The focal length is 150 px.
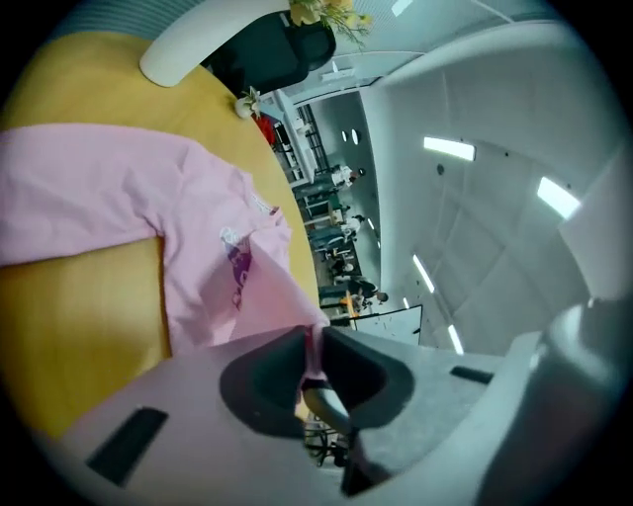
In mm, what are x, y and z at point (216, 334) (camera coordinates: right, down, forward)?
(-128, 107, 160)

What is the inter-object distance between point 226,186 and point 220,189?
0.02 m

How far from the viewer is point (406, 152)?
109.94 inches

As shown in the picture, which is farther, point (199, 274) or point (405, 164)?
point (405, 164)

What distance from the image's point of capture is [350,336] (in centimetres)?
8.6

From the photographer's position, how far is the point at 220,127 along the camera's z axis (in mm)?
249

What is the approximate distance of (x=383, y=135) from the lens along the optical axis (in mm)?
2671

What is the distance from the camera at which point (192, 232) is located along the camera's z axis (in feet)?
0.53

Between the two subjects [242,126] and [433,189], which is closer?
[242,126]

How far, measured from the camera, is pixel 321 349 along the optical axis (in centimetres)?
9.6

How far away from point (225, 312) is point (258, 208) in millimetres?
257

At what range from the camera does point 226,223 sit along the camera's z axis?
0.778 feet

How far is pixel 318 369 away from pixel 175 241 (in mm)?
196

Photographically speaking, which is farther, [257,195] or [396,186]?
[396,186]

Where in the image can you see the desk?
(79, 317)

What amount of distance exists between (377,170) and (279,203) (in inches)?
149.35

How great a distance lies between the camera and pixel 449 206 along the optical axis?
8.705 feet

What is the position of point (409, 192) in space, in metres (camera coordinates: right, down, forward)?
(2.636, -1.679, 3.510)
